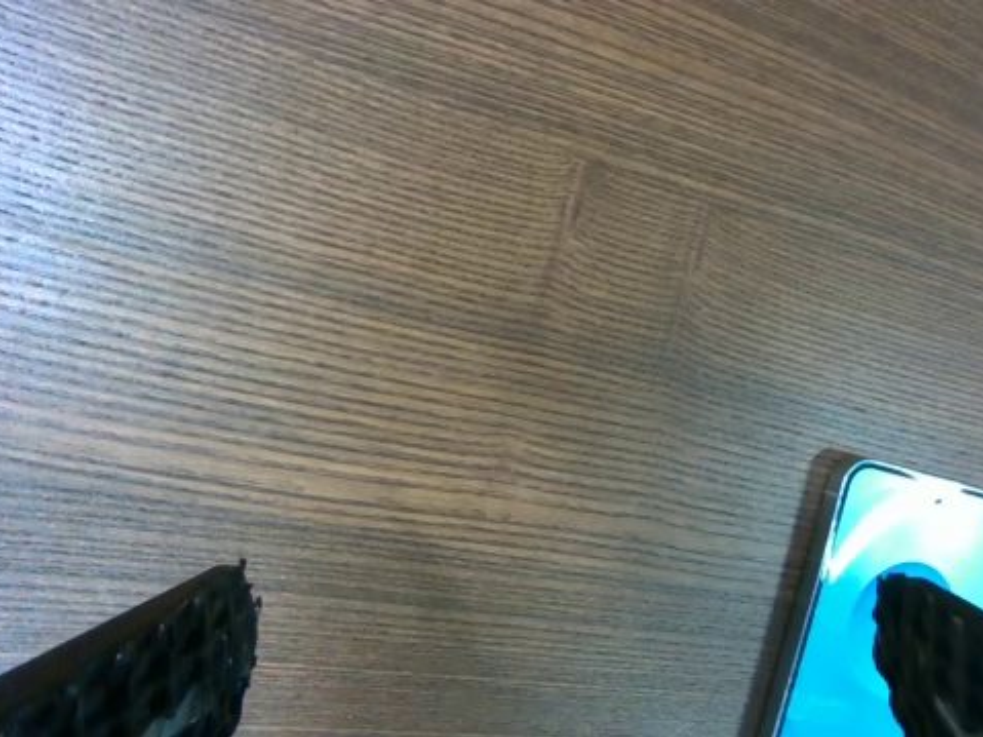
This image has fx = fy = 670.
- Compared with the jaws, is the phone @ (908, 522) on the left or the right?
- Should be right.
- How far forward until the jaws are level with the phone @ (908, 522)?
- I'd say 3.5 inches.
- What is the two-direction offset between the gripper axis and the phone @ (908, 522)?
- Shift 3.9 inches right and 2.2 inches down.
